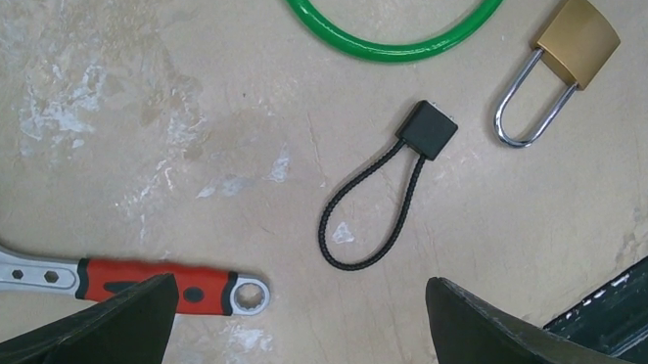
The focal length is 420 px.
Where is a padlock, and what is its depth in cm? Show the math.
Pixel: (577, 41)
Edges: (500, 139), (598, 11)
Span in the image = sqrt((598 - 500)**2 + (139 - 11)**2) = 161 px
True span ~ 11.3 cm
Distance = focal length * true span / span in the image = 420 * 11.3 / 161 = 29.5 cm
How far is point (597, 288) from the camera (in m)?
0.38
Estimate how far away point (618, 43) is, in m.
0.32
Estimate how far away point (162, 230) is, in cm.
30.3
